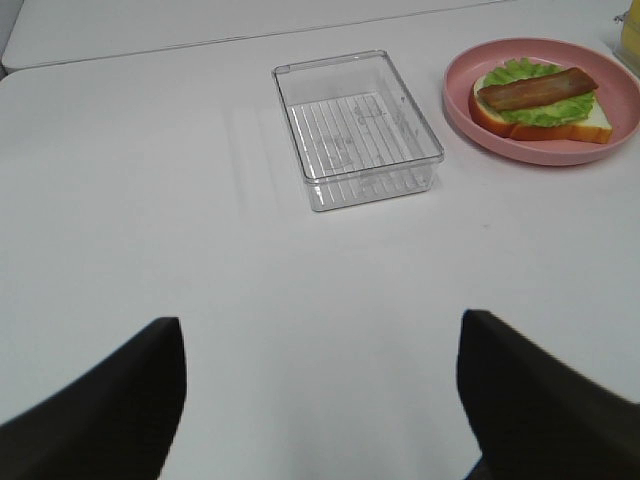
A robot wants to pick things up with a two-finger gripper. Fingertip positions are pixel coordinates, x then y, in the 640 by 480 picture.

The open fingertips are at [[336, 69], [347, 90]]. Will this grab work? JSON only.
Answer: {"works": true}

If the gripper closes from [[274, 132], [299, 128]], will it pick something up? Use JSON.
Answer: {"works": true}

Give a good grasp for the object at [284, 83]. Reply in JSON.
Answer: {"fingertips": [[375, 110], [418, 98]]}

